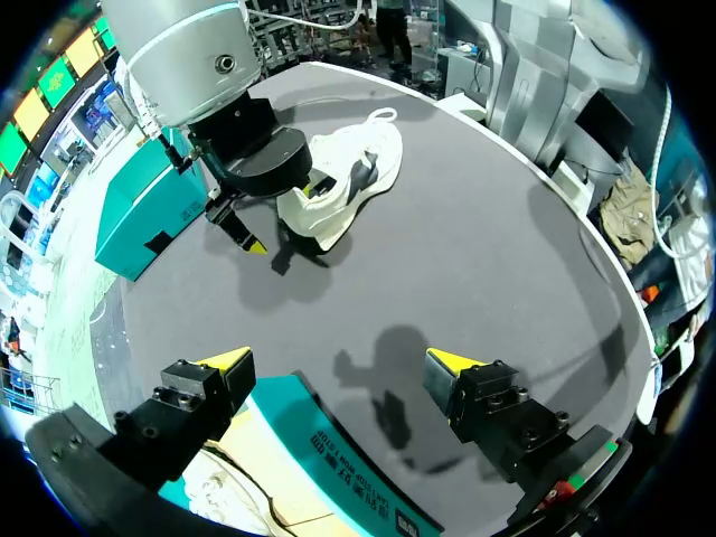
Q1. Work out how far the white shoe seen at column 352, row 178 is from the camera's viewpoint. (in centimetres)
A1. 32.5

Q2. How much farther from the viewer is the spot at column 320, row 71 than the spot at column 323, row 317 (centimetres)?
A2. 36.5

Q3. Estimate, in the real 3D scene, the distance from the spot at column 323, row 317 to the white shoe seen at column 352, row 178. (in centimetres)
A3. 20.2

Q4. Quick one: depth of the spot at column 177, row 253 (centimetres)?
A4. 41.3

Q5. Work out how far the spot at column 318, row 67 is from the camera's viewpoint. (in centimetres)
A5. 71.8

